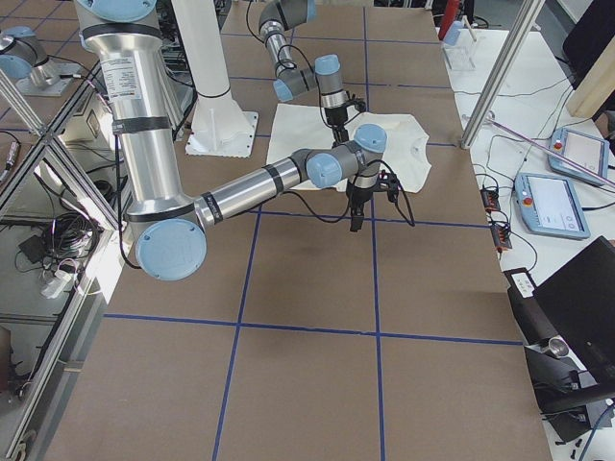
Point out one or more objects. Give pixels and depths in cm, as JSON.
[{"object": "aluminium frame post", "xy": [527, 15], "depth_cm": 101.6}, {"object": "clear acrylic rack", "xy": [461, 56], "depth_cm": 197.6}, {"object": "blue plastic cup", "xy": [451, 37], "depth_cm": 197.8}, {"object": "red cylinder canister", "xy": [450, 13], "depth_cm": 200.7}, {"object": "black laptop", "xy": [577, 304], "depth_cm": 88.0}]
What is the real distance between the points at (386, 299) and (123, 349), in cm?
75.9
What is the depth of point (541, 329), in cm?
105.3
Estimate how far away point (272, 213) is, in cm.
124.8
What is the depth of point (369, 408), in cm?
89.4
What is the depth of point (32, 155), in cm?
146.3
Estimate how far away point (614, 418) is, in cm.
96.1
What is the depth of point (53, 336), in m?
1.71
